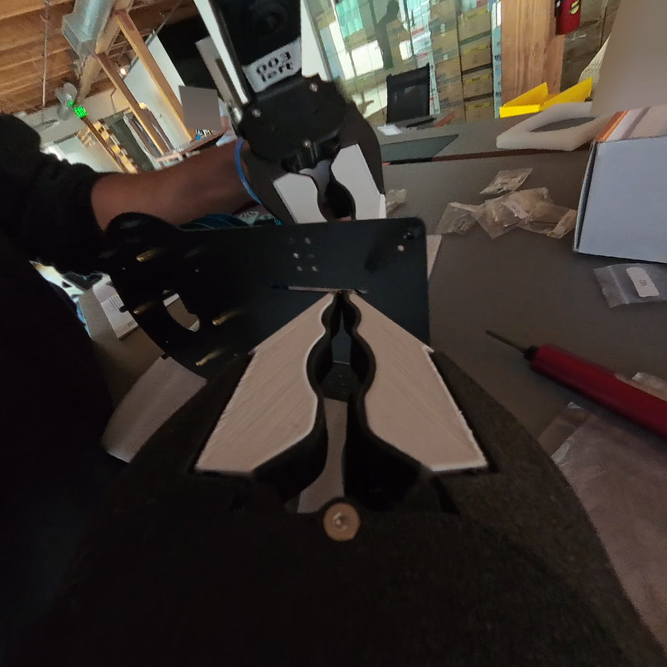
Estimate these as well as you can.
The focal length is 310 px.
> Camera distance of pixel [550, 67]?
~74.0 inches.
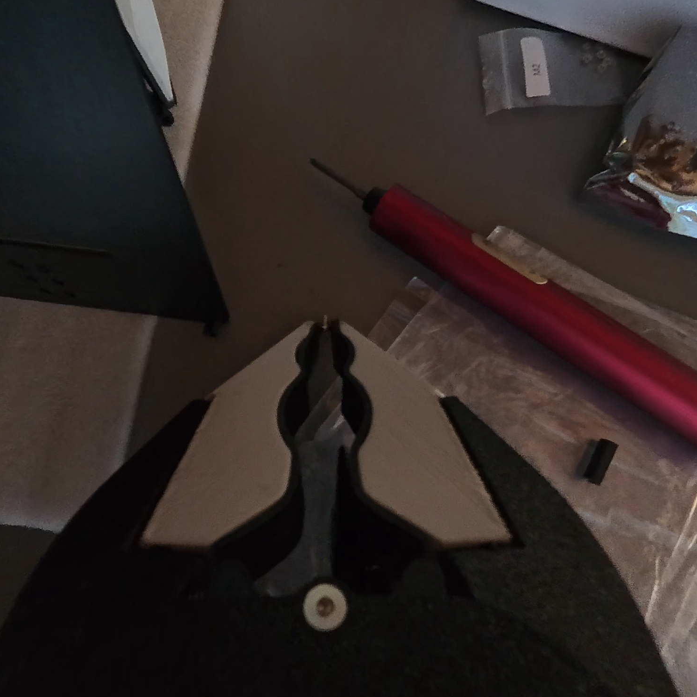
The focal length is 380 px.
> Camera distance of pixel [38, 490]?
~5.4 inches.
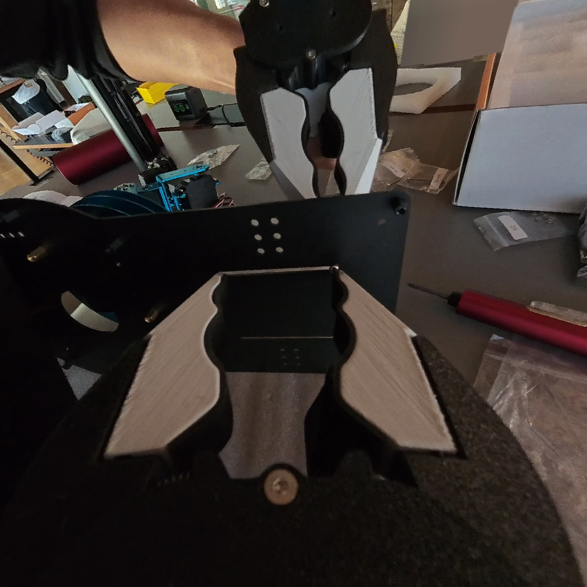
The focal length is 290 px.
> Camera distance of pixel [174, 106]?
~26.1 inches.
